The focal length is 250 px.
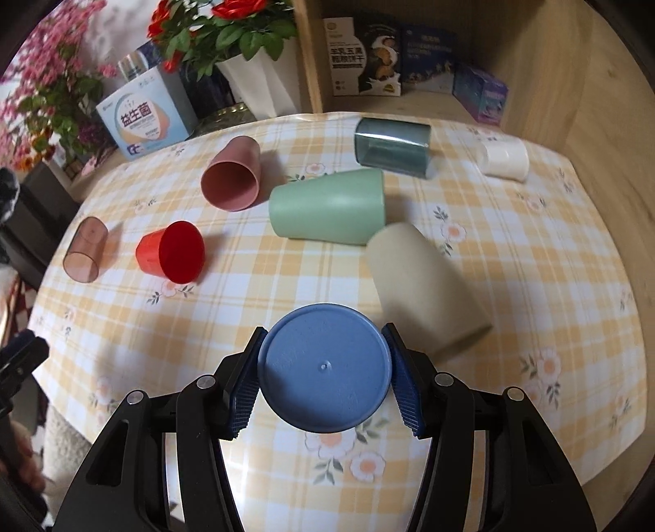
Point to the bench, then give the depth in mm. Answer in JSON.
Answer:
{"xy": [286, 286], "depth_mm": 238}

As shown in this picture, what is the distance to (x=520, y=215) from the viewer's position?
0.25 metres

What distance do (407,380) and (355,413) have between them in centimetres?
2.3

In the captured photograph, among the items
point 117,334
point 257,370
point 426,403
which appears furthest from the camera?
point 117,334

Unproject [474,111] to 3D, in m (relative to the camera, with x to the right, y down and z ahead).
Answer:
(0.355, -0.376, 0.425)

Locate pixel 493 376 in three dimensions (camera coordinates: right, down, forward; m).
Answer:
(0.146, 0.090, 0.168)

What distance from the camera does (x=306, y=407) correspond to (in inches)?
3.26

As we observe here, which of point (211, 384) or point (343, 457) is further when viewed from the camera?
point (343, 457)

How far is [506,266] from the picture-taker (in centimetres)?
21.9

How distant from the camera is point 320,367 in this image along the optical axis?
0.291 ft

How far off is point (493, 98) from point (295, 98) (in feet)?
1.42

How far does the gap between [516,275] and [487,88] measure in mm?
445

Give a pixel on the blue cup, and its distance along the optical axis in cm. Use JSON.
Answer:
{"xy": [323, 366], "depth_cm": 8.9}

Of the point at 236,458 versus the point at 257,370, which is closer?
the point at 257,370

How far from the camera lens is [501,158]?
256 millimetres

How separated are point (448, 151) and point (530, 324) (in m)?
0.28

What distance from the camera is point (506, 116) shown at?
1.232ft

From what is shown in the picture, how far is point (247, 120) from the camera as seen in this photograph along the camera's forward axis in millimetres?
522

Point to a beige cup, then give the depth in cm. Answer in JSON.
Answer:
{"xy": [421, 286], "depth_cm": 15.6}

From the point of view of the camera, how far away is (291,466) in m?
0.15
